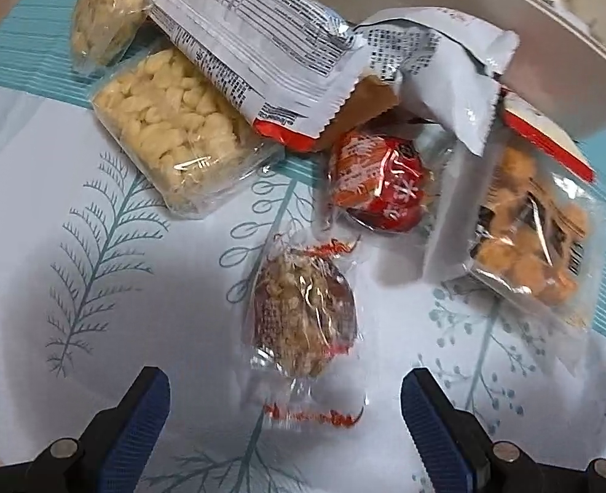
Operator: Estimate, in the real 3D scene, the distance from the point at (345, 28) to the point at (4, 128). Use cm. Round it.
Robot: 22cm.
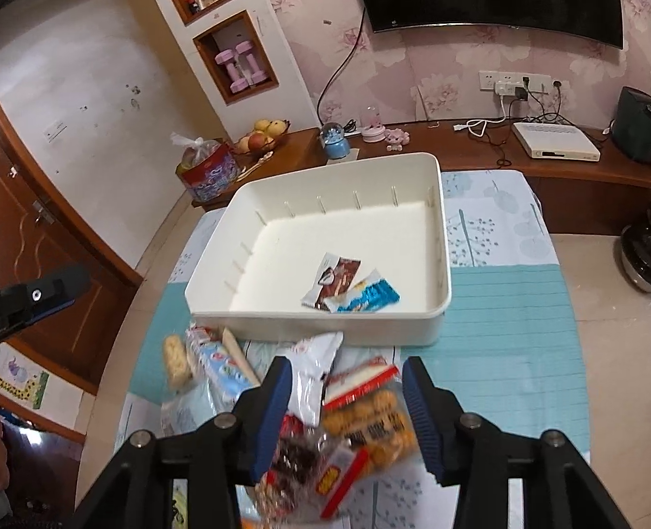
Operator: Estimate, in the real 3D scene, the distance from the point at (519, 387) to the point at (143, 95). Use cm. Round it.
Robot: 265cm.
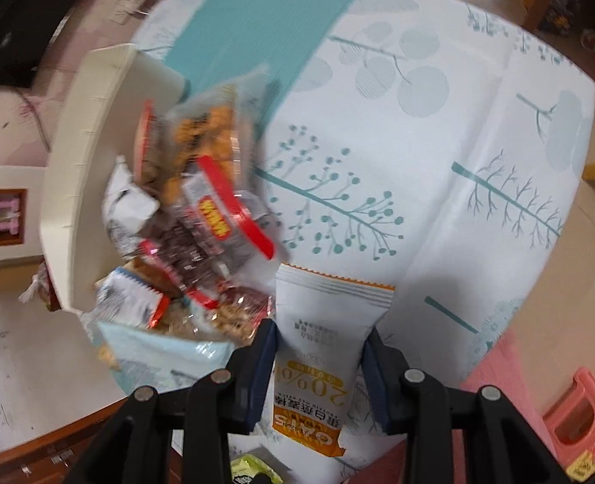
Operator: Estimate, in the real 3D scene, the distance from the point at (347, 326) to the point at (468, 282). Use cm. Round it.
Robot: 9cm.
